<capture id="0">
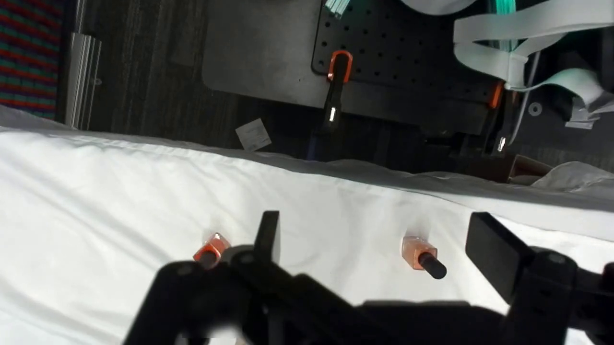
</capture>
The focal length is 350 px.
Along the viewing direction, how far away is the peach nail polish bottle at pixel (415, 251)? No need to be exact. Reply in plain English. The peach nail polish bottle at pixel (415, 251) sits 40 centimeters from the camera.
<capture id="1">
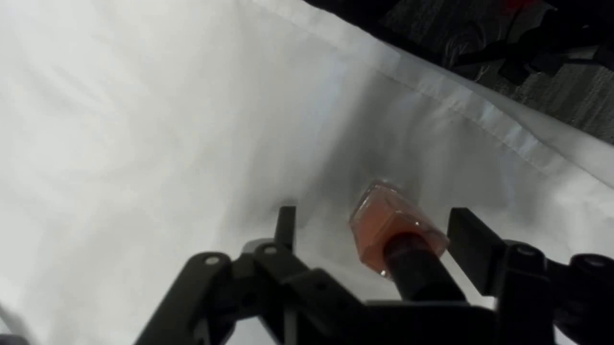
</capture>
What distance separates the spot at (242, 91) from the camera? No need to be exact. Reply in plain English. The z-distance from the camera to the spot at (242, 91) is 16 centimeters.
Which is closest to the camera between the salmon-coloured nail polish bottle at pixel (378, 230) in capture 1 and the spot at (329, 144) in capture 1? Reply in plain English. Of the salmon-coloured nail polish bottle at pixel (378, 230) in capture 1 and the spot at (329, 144) in capture 1, the shallower in depth is the salmon-coloured nail polish bottle at pixel (378, 230) in capture 1.
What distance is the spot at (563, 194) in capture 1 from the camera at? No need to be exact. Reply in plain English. The z-distance from the camera to the spot at (563, 194) in capture 1 is 17 centimeters.
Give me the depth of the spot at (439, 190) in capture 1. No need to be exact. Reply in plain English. The spot at (439, 190) in capture 1 sits 17 centimeters from the camera.
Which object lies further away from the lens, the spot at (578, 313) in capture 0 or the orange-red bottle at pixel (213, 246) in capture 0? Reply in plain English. Comparing how far the spot at (578, 313) in capture 0 and the orange-red bottle at pixel (213, 246) in capture 0 are from the camera, the farther is the orange-red bottle at pixel (213, 246) in capture 0.
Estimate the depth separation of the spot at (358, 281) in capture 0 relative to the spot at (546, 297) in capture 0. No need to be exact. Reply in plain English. The spot at (358, 281) in capture 0 is more remote from the camera than the spot at (546, 297) in capture 0 by 36 centimeters.
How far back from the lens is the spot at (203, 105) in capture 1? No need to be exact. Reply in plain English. From the lens, the spot at (203, 105) in capture 1 is about 16 centimeters away.
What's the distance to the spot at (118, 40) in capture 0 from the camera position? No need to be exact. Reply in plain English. The distance from the camera to the spot at (118, 40) in capture 0 is 126 centimeters.
